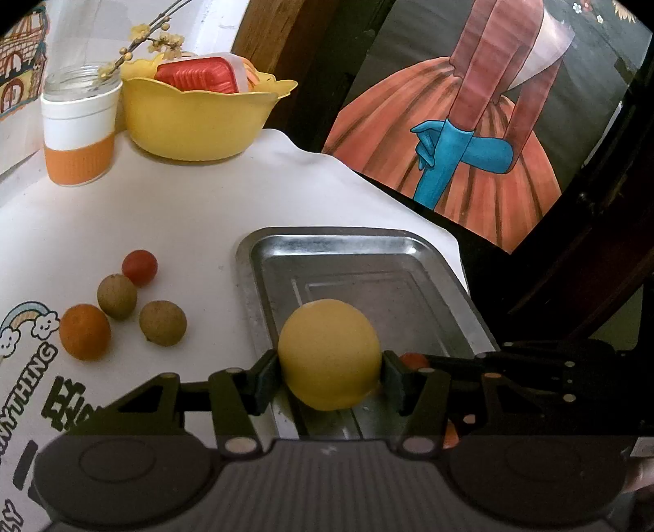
the yellow fruit at [328, 348] width, estimated ... 1.8 inches.
lens-to-small red tomato at [139, 264] distance ... 6.5 inches.
the small red tomato at [139, 264] to the yellow fruit at [328, 348] dist ... 5.1 inches.
